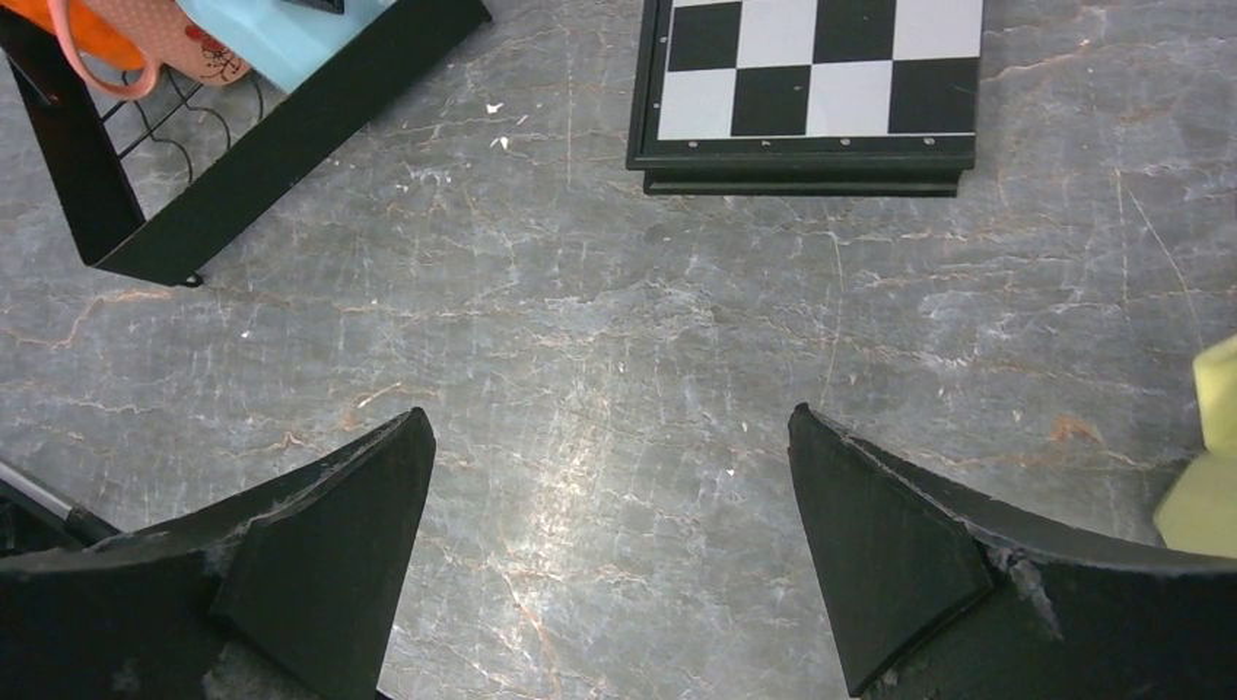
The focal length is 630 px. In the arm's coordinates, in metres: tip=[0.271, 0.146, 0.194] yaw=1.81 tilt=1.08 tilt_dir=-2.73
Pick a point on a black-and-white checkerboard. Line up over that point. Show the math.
Black-and-white checkerboard: pixel (788, 69)
Where the gripper would land: (719, 440)
Error right in the image ≈ 0.043 m
Error up in the image ≈ 0.174 m
Image right, in the arm's axes = (cos(yaw), sin(yaw)) = (cos(1.81), sin(1.81)) = (-0.237, 0.972)
Image up, in the arm's axes = (-sin(yaw), cos(yaw)) = (-0.972, -0.237)
Move = error right · image right + error up · image up = 0.043 · (-0.237, 0.972) + 0.174 · (-0.972, -0.237) = (-0.179, 0.001) m
Target = tip + move = (0.271, 0.146) + (-0.179, 0.001) = (0.092, 0.147) m
Distance to move = √((-0.179)² + 0.001²) = 0.179 m
Already lined up (within 0.02 m)? 0.179 ≥ 0.02, so no
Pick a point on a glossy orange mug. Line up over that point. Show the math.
Glossy orange mug: pixel (174, 43)
Where the gripper would land: (719, 440)
Error right in the image ≈ -0.318 m
Error up in the image ≈ 0.243 m
Image right, in the arm's axes = (cos(yaw), sin(yaw)) = (cos(1.81), sin(1.81)) = (-0.237, 0.972)
Image up, in the arm's axes = (-sin(yaw), cos(yaw)) = (-0.972, -0.237)
Move = error right · image right + error up · image up = -0.318 · (-0.237, 0.972) + 0.243 · (-0.972, -0.237) = (-0.161, -0.367) m
Target = tip + move = (0.271, 0.146) + (-0.161, -0.367) = (0.110, -0.221) m
Distance to move = √((-0.161)² + (-0.367)²) = 0.401 m
Already lined up (within 0.02 m)? 0.401 ≥ 0.02, so no
